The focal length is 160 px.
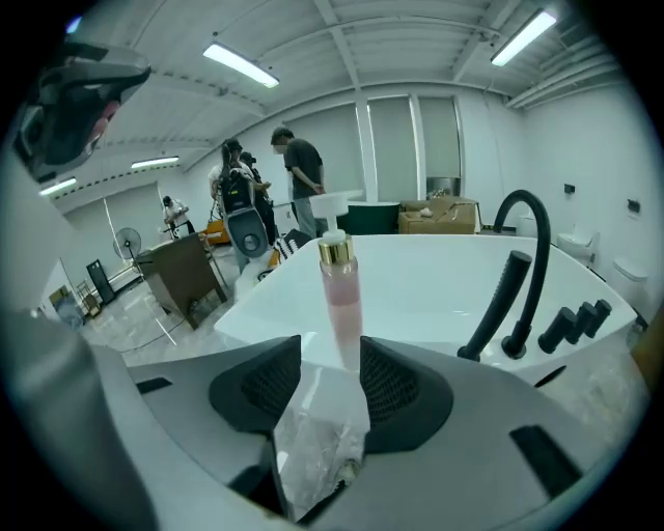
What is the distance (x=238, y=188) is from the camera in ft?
3.71

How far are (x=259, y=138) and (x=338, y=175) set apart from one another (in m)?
2.06

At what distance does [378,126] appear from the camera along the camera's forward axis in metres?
2.20

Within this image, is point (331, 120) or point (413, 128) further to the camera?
point (331, 120)

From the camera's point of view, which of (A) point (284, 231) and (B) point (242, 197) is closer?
(B) point (242, 197)

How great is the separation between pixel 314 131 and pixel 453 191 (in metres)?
2.91

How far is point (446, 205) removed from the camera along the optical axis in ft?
4.50

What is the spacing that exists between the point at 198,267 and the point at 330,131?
312.3 cm

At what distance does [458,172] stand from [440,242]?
2.79 metres

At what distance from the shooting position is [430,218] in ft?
4.97

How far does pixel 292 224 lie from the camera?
294.5 centimetres

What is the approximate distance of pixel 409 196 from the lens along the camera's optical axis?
2.61 meters

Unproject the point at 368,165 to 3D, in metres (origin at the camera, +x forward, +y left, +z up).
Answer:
(2.526, -0.650, 1.767)

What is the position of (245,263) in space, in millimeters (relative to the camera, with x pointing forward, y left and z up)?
(1439, 872, -11)

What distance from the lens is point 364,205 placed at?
224.5cm

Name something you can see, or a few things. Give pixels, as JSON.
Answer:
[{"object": "bottle", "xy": [339, 296]}]

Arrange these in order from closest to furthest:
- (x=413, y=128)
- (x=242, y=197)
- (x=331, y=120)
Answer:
(x=242, y=197) → (x=413, y=128) → (x=331, y=120)

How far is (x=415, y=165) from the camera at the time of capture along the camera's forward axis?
2.33 meters
